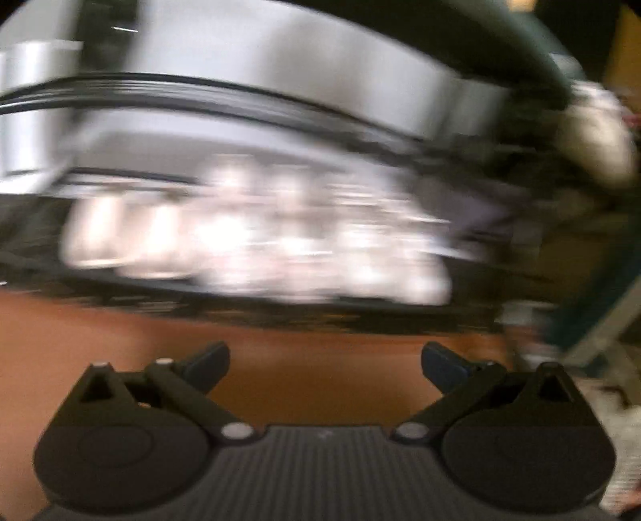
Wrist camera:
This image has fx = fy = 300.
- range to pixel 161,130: 873 millimeters.
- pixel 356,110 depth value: 1469 millimeters.
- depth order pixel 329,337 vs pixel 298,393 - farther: Pixel 329,337.
